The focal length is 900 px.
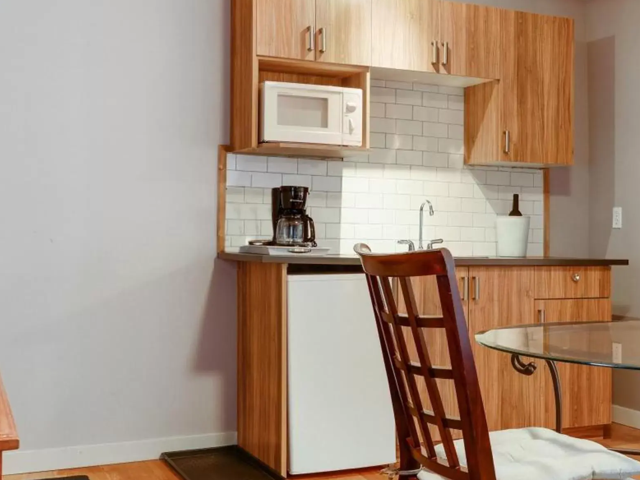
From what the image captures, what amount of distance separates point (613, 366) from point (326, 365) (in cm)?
210

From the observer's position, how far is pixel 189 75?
419 cm

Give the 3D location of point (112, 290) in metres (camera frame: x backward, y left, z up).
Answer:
(-4.07, 0.92, -0.23)

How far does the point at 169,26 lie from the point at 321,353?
1.65 meters

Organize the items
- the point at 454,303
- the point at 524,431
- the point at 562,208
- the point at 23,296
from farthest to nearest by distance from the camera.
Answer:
the point at 562,208
the point at 23,296
the point at 524,431
the point at 454,303

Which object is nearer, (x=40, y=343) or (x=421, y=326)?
(x=421, y=326)

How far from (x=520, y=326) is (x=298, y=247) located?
4.79ft

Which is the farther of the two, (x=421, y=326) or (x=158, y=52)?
(x=158, y=52)

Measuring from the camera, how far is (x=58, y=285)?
398 cm

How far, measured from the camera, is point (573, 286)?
14.1ft

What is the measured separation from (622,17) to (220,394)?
2.93m

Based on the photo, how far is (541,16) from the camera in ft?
14.9

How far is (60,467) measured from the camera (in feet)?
13.0

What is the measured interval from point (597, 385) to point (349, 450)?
4.61 feet

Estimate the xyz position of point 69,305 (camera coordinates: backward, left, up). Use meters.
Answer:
(-4.00, 1.09, -0.29)

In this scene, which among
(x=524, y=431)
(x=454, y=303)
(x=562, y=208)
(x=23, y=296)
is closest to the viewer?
(x=454, y=303)

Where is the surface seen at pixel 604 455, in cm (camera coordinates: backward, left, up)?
(-195, -63, -48)

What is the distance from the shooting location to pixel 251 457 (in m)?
4.03

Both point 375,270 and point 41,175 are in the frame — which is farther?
point 41,175

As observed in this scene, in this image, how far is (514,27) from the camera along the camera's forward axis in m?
4.50

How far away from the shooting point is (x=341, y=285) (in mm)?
3805

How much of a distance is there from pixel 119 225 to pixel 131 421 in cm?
89

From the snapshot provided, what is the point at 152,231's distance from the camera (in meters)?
4.13
